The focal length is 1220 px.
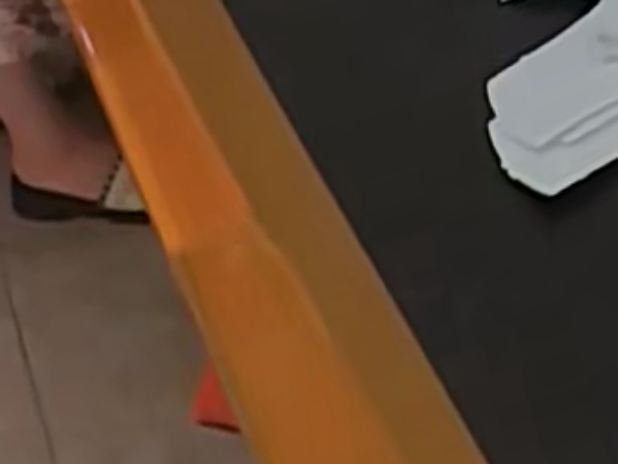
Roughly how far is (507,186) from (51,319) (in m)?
1.065

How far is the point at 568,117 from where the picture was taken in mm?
331

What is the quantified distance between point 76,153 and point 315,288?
3.432 feet

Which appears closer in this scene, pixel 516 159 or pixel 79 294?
pixel 516 159

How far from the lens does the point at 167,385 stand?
124.1 centimetres

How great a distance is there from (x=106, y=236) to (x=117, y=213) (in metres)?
0.028

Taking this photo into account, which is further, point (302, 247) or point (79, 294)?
point (79, 294)

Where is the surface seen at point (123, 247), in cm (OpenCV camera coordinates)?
(-19.6, 1.6, 131.2)

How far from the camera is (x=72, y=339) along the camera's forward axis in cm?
131.7

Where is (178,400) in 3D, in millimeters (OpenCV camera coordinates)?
(-128, 166, 1230)

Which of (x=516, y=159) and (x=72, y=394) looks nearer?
(x=516, y=159)

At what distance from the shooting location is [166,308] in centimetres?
126.3

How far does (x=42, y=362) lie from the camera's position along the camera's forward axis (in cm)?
132.5

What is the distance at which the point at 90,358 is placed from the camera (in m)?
1.294

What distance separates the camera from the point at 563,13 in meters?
0.372

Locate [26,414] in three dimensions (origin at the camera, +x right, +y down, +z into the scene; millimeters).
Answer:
(-262, 169, 1167)

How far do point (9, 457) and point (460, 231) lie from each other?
35.00 inches

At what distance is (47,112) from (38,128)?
0.060 metres

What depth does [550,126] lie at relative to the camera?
1.083ft

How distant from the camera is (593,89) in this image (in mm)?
335

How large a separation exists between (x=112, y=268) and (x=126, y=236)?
37 millimetres
